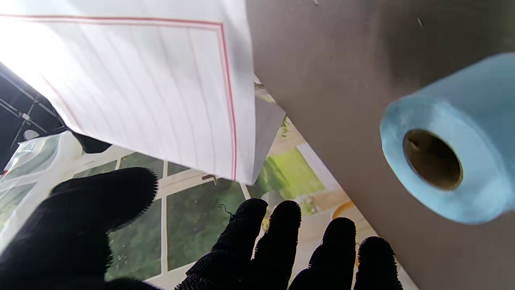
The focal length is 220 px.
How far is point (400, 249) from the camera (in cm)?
36.4
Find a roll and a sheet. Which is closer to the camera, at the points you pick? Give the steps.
Roll: pixel (450, 141), depth ≈ 11.8 cm
Sheet: pixel (152, 92), depth ≈ 15.9 cm
Depths: 11.8 < 15.9
Closer: roll
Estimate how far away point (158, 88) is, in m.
0.155
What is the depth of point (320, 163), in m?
0.570
